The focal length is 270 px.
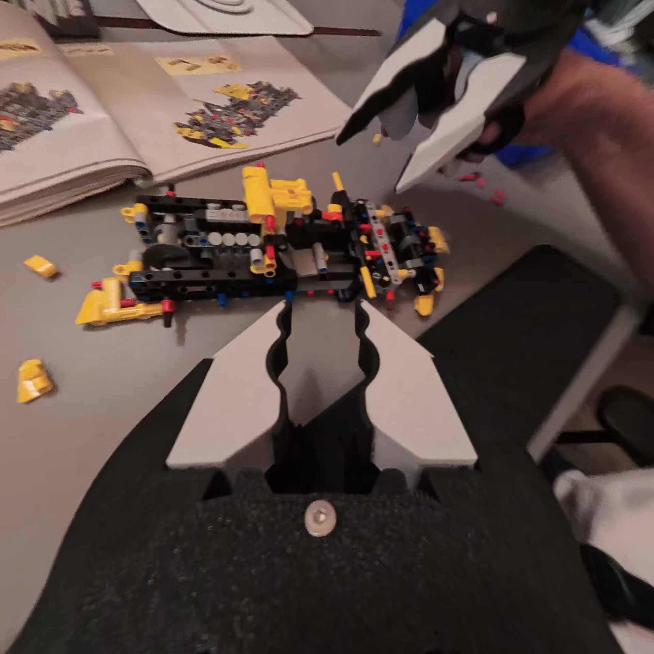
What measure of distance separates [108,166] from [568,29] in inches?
12.09

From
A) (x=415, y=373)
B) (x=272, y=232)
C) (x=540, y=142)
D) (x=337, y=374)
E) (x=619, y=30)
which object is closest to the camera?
(x=415, y=373)

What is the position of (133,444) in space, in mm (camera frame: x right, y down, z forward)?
(-47, 28, 66)

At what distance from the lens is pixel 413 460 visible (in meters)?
0.064

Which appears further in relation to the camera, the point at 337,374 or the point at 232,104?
the point at 232,104

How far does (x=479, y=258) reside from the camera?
0.956 feet

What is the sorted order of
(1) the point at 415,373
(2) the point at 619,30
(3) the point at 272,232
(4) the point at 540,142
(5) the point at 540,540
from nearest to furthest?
(5) the point at 540,540 < (1) the point at 415,373 < (3) the point at 272,232 < (4) the point at 540,142 < (2) the point at 619,30

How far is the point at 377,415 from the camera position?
7.4 cm

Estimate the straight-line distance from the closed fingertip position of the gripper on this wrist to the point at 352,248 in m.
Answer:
0.080

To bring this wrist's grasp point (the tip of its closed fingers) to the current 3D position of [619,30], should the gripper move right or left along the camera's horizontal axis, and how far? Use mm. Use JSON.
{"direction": "right", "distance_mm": 953}

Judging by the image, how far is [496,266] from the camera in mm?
292

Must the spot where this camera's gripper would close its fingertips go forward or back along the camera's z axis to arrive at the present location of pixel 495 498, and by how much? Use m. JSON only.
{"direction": "back", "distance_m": 0.097}

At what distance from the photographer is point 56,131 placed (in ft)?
0.673

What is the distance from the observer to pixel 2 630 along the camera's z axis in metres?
0.115

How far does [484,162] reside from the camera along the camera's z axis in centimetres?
37.9

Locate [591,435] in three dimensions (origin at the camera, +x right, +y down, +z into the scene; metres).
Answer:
(0.591, 0.242, 0.612)

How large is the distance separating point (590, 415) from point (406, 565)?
1.440 metres

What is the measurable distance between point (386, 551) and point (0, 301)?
0.242 m

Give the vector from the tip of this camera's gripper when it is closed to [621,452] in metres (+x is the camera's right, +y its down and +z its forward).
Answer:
(1.054, 0.463, 0.831)

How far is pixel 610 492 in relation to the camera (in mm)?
191

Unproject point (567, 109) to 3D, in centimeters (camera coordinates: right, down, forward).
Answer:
(19.6, -17.7, 22.3)

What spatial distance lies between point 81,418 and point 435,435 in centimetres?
18.3

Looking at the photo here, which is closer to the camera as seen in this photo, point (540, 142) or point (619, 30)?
point (540, 142)

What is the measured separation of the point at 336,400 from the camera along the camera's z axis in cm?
18.2

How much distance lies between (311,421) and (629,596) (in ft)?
0.625

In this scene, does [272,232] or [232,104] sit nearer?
[272,232]

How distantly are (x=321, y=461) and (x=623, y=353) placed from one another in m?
1.839
